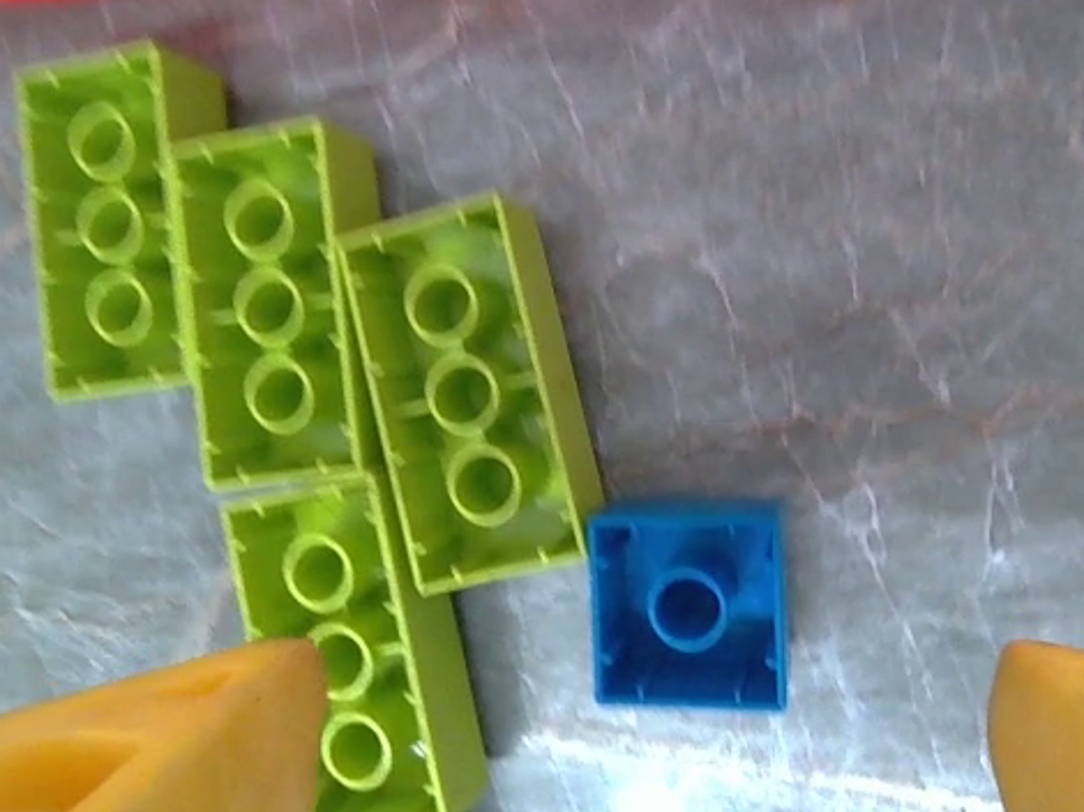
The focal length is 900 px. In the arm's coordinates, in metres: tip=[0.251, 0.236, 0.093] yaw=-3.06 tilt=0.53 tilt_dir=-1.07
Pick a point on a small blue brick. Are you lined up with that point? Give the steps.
Small blue brick: pixel (688, 607)
Going straight down, the gripper lands at: (742, 562)
Gap right in the image ≈ -0.009 m
Gap up in the image ≈ -0.007 m
Image right, in the arm's axes = (cos(yaw), sin(yaw)) = (cos(-3.06), sin(-3.06)) = (-0.997, -0.082)
Image up, in the arm's axes = (-sin(yaw), cos(yaw)) = (0.082, -0.997)
Move = gap right × image right + gap up × image up = -0.009 × (-0.997, -0.082) + (-0.007) × (0.082, -0.997) = (0.008, 0.008) m
Target = tip + move = (0.251, 0.236) + (0.008, 0.008) = (0.259, 0.244) m
Length of the move = √(0.008² + 0.008²) = 0.011 m
Lined up (within 0.02 m)? 0.011 < 0.02, so yes
